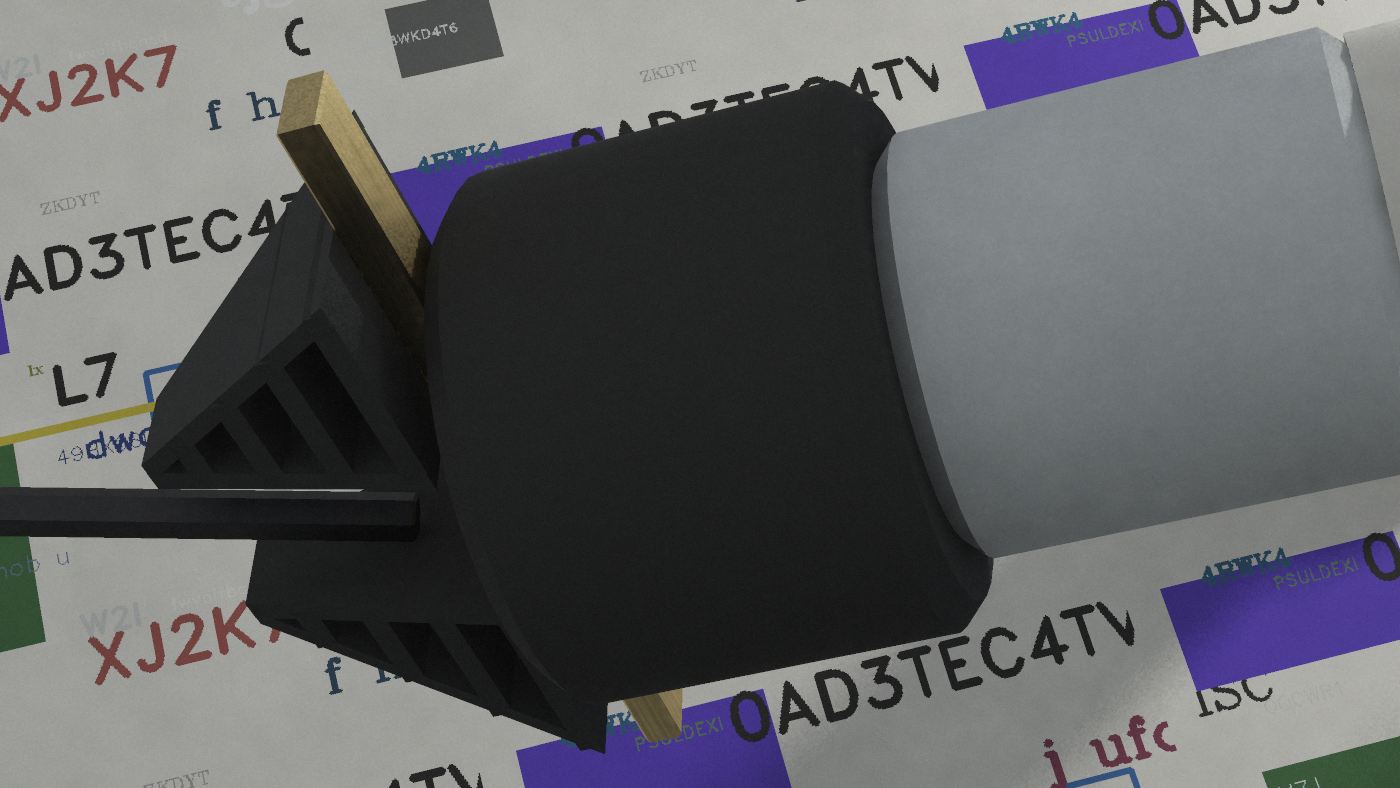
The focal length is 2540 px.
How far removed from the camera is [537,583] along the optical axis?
32.6 centimetres

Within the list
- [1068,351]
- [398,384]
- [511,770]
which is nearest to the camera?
[1068,351]

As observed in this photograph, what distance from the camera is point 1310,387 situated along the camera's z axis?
310 mm

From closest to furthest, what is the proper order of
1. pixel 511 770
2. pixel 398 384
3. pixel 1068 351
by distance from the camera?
pixel 1068 351 < pixel 398 384 < pixel 511 770

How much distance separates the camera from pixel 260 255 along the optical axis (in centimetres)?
35.1

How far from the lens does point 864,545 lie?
0.318m

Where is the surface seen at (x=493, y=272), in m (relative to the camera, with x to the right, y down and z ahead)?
(-0.027, -0.016, 0.328)

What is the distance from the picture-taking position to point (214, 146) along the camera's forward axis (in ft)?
2.747

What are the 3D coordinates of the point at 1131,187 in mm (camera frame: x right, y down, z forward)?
(53, -25, 313)

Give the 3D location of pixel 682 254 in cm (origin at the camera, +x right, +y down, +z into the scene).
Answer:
(-0.2, -1.8, 32.0)

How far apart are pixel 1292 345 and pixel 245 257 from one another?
1.833ft

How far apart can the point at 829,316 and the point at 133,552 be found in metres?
0.506

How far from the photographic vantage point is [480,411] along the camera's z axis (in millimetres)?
323

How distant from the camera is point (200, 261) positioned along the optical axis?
81.9 centimetres

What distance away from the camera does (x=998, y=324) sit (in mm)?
315

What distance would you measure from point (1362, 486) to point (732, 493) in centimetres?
51.5

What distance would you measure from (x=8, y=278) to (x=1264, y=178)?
58.6cm

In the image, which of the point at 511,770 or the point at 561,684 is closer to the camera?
the point at 561,684

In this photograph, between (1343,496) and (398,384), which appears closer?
(398,384)

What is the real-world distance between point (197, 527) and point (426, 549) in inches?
1.32

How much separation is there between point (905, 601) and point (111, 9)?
1.969 feet

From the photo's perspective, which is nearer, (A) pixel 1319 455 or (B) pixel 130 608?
(A) pixel 1319 455

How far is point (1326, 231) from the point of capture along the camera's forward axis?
0.999 ft
